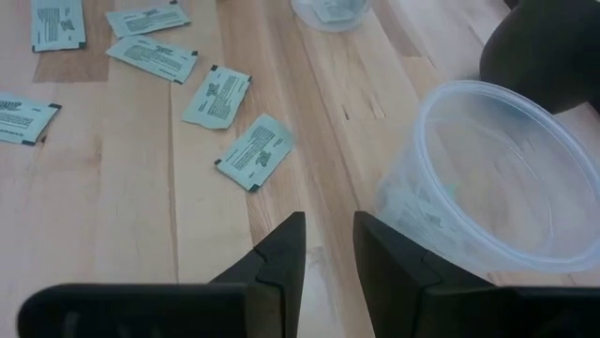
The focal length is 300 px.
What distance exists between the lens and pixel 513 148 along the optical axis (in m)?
0.19

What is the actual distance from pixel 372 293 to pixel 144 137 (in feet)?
0.61

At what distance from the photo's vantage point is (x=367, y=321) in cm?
18.1

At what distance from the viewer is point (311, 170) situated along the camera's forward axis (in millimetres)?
225

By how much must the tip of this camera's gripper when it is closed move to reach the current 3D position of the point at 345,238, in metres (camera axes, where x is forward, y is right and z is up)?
(0.095, 0.019, -0.026)

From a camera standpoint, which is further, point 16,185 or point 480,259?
point 16,185

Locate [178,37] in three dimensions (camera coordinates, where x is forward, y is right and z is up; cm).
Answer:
(26.3, -10.7, 11.7)

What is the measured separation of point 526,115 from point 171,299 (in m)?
0.21

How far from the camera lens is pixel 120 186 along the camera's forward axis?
0.19 m

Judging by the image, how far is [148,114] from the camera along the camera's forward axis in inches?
8.65

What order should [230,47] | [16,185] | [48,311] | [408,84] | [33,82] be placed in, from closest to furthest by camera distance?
[48,311] < [16,185] < [33,82] < [230,47] < [408,84]

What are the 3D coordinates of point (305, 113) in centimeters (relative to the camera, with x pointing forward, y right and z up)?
(25.1, 0.3, 4.8)

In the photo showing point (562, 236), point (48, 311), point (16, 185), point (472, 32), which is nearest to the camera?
point (48, 311)

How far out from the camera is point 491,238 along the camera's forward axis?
0.12m

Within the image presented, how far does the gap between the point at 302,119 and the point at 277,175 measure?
0.06 m

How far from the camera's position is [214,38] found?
272 millimetres

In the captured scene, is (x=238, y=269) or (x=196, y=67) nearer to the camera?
(x=238, y=269)

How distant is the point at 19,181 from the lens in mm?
179

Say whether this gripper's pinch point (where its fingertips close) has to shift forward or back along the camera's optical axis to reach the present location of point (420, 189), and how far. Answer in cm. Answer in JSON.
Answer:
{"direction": "forward", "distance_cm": 3.5}

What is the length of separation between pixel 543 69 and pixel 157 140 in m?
0.31

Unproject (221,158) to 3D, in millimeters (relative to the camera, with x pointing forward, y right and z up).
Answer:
(213, -56, 9)

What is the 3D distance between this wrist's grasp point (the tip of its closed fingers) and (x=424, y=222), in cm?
6.8

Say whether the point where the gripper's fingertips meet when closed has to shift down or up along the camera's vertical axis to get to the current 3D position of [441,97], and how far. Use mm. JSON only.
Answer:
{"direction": "up", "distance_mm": 59}

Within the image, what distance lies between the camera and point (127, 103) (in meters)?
0.22

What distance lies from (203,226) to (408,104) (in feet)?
0.68

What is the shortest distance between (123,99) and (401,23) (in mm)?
300

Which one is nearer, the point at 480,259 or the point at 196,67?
the point at 480,259
